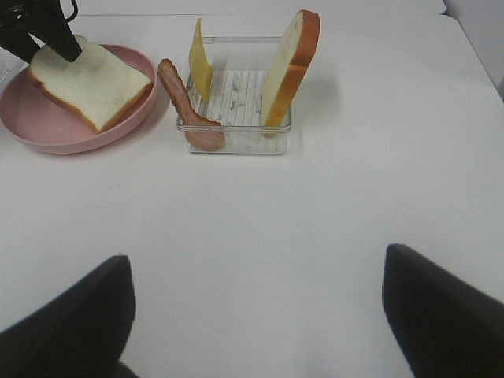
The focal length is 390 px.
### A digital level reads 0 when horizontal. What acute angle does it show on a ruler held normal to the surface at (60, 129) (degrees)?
89 deg

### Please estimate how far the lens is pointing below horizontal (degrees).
52 deg

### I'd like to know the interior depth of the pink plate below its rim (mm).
24 mm

